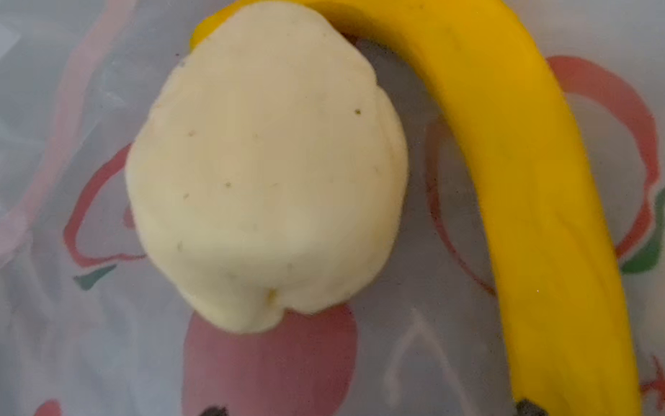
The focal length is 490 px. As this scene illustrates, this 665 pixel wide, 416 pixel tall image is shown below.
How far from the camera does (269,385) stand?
0.153 metres

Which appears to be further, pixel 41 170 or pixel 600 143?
pixel 41 170

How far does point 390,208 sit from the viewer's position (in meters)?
0.111

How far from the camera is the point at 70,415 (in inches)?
7.09

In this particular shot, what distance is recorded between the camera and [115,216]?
0.609ft

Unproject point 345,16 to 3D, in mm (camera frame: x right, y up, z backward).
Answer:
(4, 50, -130)

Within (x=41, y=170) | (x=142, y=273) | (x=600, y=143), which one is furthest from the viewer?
(x=41, y=170)

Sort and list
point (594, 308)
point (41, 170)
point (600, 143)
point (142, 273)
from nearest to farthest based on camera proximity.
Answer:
point (594, 308)
point (600, 143)
point (142, 273)
point (41, 170)

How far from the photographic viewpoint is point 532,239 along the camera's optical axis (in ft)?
0.340

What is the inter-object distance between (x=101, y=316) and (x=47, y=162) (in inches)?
2.58

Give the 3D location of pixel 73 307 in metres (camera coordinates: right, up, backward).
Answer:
(-0.091, -0.032, -0.187)

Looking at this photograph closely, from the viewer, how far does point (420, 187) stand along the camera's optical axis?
0.470ft

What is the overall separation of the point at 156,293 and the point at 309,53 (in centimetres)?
10.2

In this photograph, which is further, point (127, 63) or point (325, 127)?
point (127, 63)

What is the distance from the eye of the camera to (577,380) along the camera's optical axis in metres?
0.098

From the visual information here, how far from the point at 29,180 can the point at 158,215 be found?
12.9 centimetres

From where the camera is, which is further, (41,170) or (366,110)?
(41,170)

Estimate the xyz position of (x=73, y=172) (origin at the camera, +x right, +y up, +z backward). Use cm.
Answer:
(-9.9, 1.4, -19.7)

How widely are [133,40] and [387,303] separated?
14.1 cm

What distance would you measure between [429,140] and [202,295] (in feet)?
0.245

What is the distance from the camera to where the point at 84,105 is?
0.659ft

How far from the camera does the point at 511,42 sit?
0.109 m
